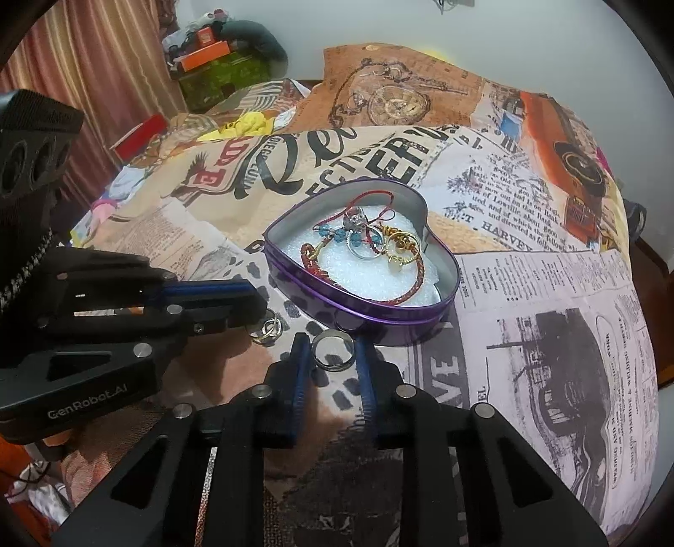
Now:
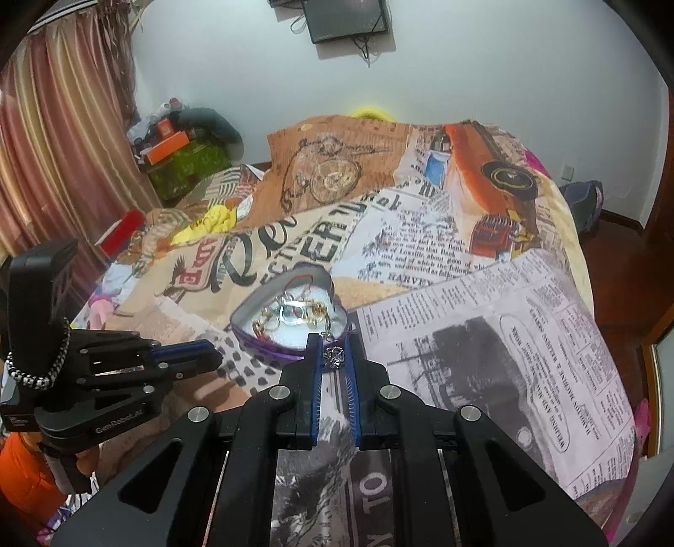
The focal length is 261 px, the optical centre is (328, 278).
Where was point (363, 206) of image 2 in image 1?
[444, 136]
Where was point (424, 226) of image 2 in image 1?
[517, 179]
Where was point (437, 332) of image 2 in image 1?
[540, 315]
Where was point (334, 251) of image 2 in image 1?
[410, 175]
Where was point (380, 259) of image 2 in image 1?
[471, 201]
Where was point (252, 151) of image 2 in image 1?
[297, 71]
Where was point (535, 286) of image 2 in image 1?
[619, 292]
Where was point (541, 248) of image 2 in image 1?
[619, 251]
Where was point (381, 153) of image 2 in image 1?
[454, 93]
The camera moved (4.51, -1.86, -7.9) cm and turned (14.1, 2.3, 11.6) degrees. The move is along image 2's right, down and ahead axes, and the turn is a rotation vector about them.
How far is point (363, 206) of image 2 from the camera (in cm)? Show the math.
In image 1: (444, 136)
Lens distortion: too large to triangulate
Depth ~ 37.3 cm
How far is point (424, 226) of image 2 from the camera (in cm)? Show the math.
In image 1: (517, 179)
Lens distortion: too large to triangulate
Depth ~ 31.0 cm
